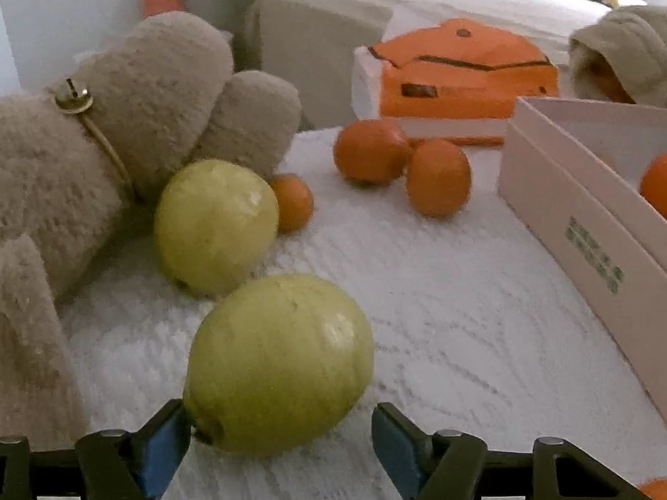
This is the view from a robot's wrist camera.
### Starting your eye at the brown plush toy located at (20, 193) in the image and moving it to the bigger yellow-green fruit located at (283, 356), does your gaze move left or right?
right

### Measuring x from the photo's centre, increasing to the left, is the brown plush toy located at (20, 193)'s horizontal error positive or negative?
positive

